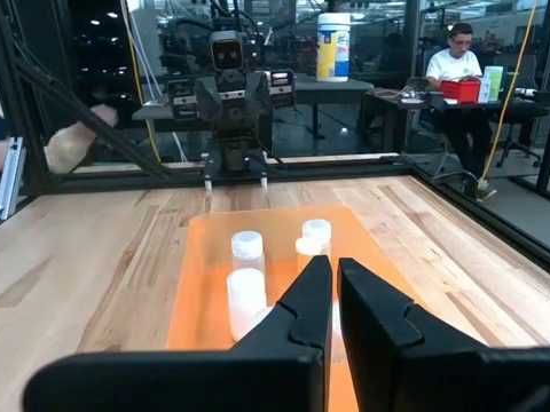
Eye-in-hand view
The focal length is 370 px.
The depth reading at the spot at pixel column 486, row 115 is 2.5 metres.
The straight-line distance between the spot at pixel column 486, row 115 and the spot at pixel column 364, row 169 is 2.2 metres.
